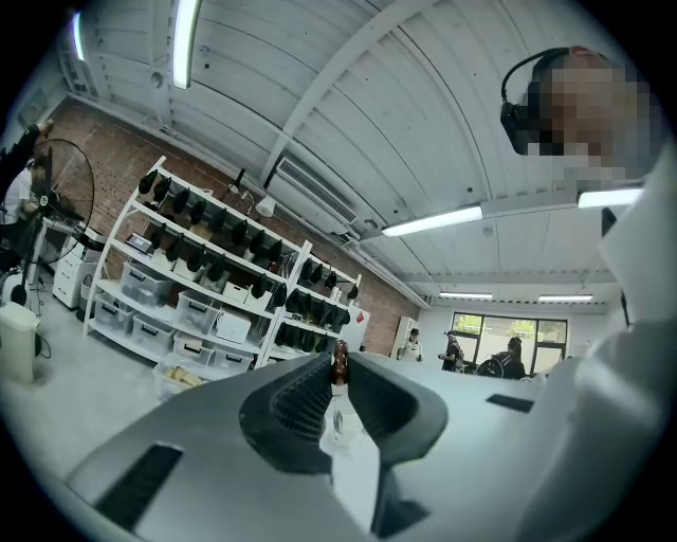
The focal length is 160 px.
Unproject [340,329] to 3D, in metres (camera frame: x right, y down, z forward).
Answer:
(0.059, 0.910, 2.550)

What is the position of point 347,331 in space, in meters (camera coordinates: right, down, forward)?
(0.190, 0.995, 2.677)

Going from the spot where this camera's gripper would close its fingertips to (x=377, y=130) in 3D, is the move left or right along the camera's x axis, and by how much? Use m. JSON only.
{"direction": "right", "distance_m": 0.425}

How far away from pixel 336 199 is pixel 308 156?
749 mm

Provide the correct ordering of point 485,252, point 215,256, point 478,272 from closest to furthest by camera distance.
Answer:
point 215,256
point 485,252
point 478,272

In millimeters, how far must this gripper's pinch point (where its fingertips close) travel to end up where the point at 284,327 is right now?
2033

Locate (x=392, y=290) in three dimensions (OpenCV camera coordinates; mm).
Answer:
(1700, 487, 4655)

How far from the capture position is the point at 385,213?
8.353 ft

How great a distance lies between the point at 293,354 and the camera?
2086 millimetres

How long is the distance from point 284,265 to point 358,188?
5.530 feet

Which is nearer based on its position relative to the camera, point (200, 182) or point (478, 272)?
point (200, 182)

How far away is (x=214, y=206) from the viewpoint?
148.7 cm

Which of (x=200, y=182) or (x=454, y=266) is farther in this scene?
(x=454, y=266)

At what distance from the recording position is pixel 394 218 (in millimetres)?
2590

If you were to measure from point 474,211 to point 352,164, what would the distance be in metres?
1.567

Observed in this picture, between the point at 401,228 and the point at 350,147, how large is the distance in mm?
1228

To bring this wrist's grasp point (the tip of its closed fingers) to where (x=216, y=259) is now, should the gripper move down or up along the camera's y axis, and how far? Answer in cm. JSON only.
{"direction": "up", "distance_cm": 20.7}

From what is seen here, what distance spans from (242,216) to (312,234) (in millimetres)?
1531

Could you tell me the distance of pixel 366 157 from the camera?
1.698 meters

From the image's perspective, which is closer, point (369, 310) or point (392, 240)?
point (392, 240)

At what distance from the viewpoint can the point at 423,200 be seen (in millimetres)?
1992

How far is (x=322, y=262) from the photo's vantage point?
2288 millimetres

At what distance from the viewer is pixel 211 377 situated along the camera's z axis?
1.307 metres

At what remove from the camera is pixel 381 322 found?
4340mm

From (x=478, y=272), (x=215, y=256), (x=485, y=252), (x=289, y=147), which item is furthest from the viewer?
(x=478, y=272)

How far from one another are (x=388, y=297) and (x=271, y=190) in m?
3.985

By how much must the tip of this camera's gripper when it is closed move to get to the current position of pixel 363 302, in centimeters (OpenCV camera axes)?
(65.9, 63.9, 380.0)
